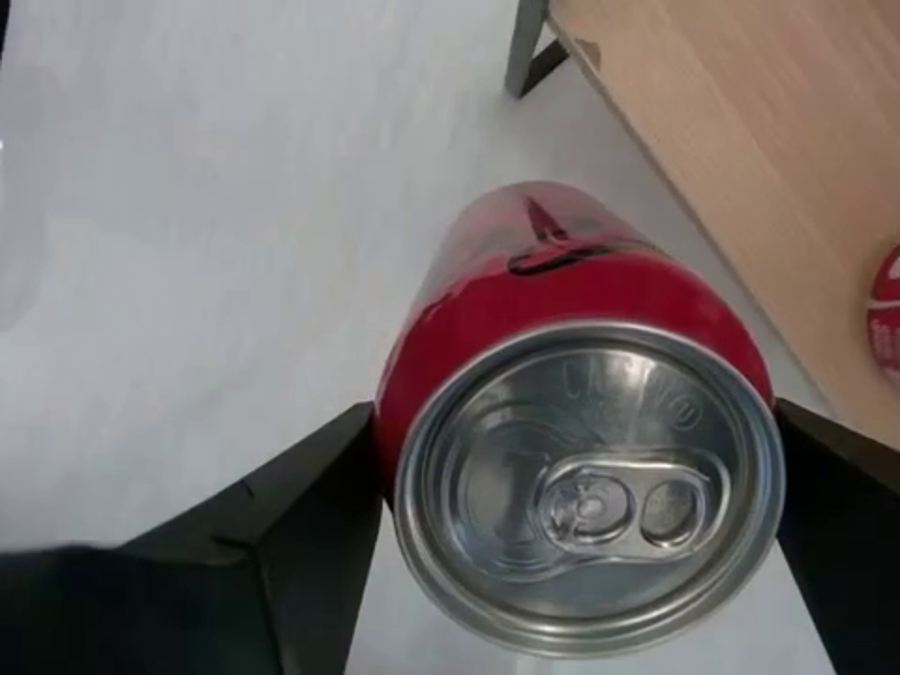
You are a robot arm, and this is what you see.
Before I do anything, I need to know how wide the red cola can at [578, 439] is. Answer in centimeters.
6.3
